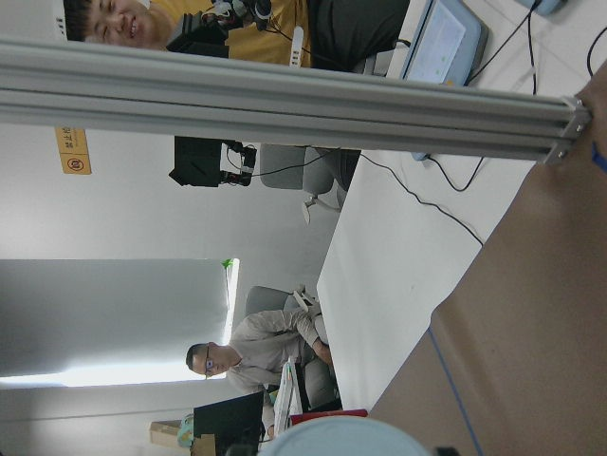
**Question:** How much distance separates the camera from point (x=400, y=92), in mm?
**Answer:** 389mm

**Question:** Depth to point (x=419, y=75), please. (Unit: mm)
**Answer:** 945mm

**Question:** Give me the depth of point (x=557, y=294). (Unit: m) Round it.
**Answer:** 0.49m

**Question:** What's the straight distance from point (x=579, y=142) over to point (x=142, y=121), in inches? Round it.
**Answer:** 17in

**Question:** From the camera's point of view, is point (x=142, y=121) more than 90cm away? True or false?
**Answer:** False

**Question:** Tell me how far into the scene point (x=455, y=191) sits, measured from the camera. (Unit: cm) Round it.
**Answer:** 86cm

